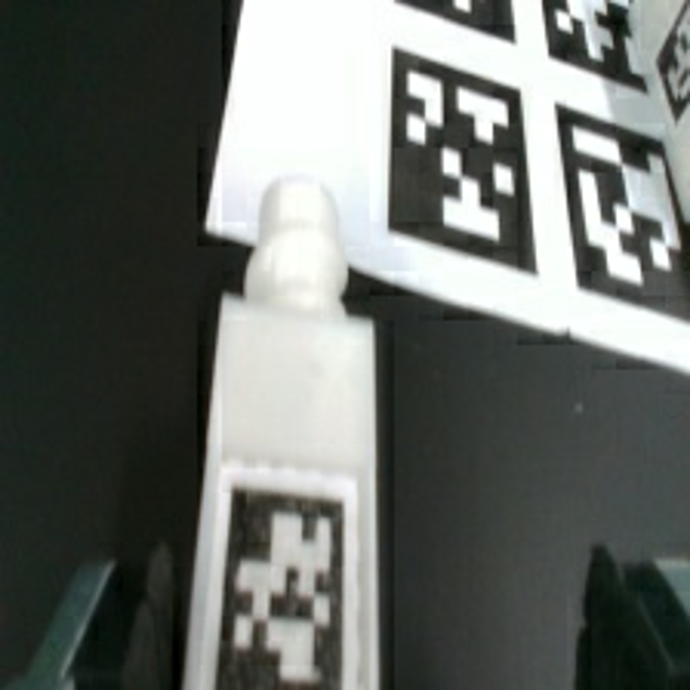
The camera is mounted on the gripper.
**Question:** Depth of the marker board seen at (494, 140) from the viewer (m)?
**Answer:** 0.166

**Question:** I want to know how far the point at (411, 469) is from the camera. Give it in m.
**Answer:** 0.123

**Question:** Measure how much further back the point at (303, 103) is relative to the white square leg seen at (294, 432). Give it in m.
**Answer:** 0.067

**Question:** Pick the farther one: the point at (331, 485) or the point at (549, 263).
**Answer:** point at (549, 263)

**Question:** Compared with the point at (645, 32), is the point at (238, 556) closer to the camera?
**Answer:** yep

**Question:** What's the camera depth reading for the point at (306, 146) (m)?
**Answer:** 0.149

